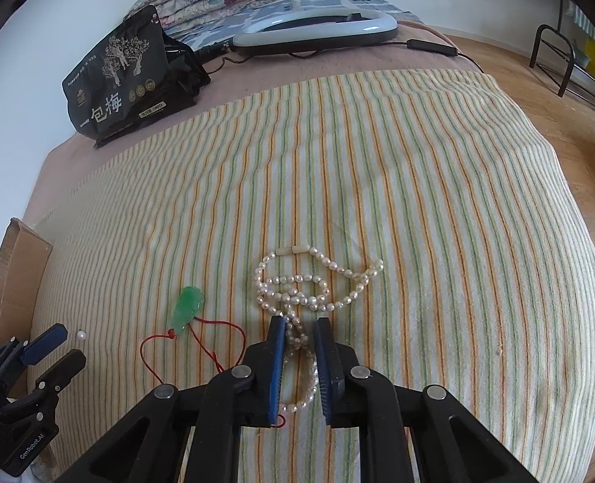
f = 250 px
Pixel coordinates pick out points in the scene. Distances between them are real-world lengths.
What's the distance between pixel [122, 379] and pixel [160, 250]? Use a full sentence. Pixel [122, 379] and pixel [160, 250] sit about 4.0 in from each other.
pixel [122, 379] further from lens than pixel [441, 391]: yes
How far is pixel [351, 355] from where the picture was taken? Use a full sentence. Looking through the camera, pixel [351, 355] is about 3.3 in away.
